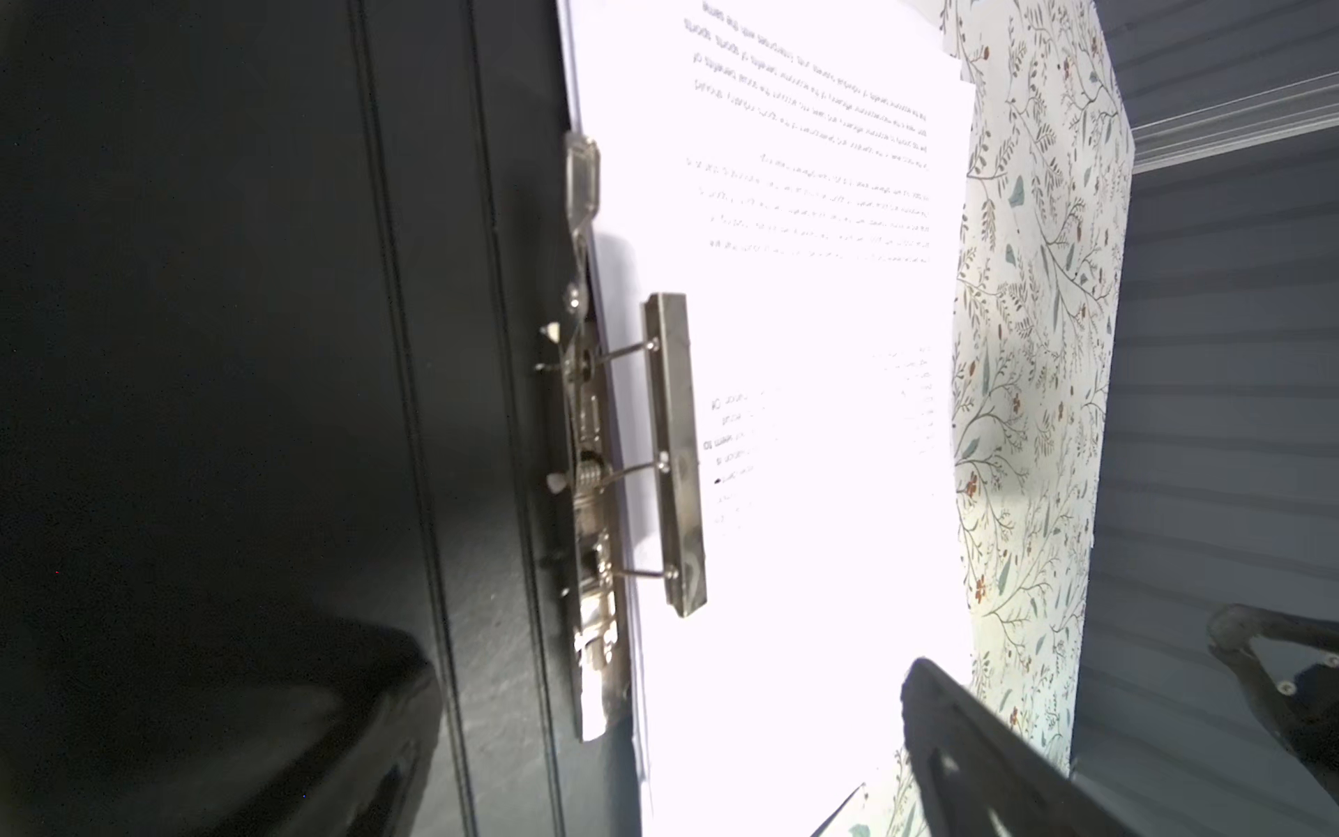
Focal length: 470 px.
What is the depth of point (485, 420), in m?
0.100
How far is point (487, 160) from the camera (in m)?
0.097
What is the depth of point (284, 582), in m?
0.081
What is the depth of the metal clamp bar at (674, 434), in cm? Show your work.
Real span: about 6.8 cm
Opposite edges: (664, 293), (687, 616)
Span in pixels = sqrt((687 - 664)^2 + (616 - 293)^2) = 324 px
Distance from the camera = focal length * real span / span in pixels = 470 * 6.8 / 324 = 9.9 cm
